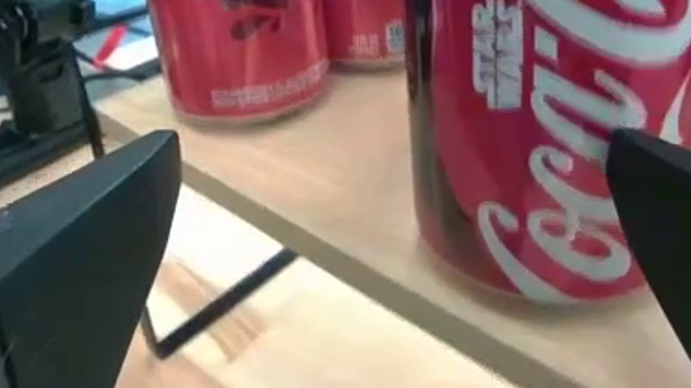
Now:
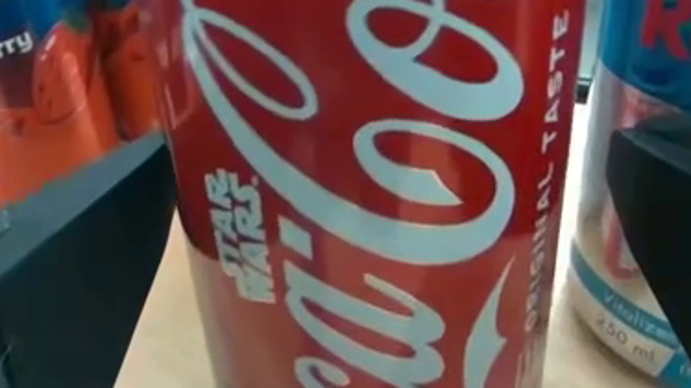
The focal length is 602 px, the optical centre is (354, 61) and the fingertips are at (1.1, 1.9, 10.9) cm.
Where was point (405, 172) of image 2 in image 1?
out of view
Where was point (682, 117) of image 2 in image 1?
out of view
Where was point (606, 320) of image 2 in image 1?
out of view
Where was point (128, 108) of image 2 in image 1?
[332, 28]
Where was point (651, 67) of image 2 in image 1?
out of view
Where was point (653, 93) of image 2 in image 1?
out of view
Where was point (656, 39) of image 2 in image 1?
out of view
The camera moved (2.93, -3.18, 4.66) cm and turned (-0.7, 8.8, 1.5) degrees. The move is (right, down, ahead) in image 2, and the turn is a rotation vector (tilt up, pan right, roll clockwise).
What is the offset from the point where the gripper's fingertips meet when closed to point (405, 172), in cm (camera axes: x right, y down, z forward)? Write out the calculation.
In image 1: out of view, so can't triangulate
Depth ≈ 7.3 cm
Right of the camera = (x − centre x) × depth ÷ focal length = (405 − 354) × 7.3 ÷ 602 = 0.6 cm
Down from the camera = (y − centre y) × depth ÷ focal length = (172 − 61) × 7.3 ÷ 602 = 1.3 cm
Offset = (right, down, depth) − fingertips = (0.6, 1.3, 7.3) − (1.1, 1.9, 10.9) = (-0.5, -0.6, -3.6) cm
Between the fingers? maybe
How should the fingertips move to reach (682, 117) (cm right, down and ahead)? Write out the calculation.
In image 1: out of view, so can't triangulate
Depth ≈ 9.9 cm
Right of the camera = (x − centre x) × depth ÷ focal length = (682 − 354) × 9.9 ÷ 602 = 5.4 cm
Down from the camera = (y − centre y) × depth ÷ focal length = (117 − 61) × 9.9 ÷ 602 = 0.9 cm
Offset = (right, down, depth) − fingertips = (5.4, 0.9, 9.9) − (1.1, 1.9, 10.9) = (4.3, -1.0, -1.0) cm
Between the fingers? maybe
